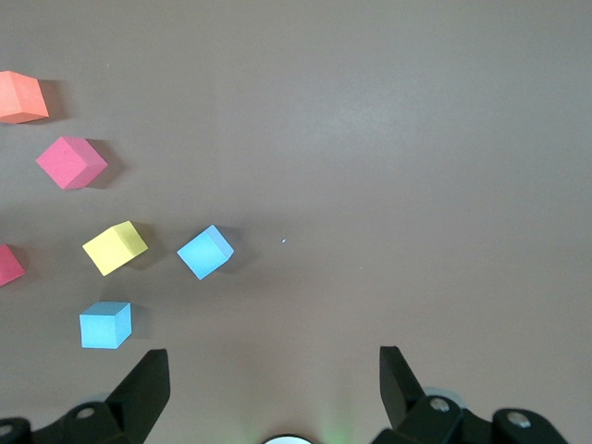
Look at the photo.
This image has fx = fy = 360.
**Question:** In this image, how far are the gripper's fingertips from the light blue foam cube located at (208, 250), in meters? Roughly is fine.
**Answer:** 0.43 m in a straight line.

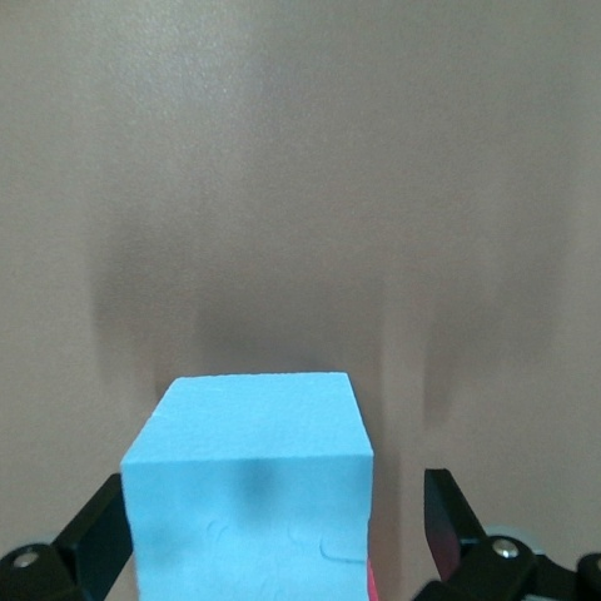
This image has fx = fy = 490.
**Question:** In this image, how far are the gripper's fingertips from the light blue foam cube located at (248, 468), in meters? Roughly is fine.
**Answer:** 0.06 m in a straight line.

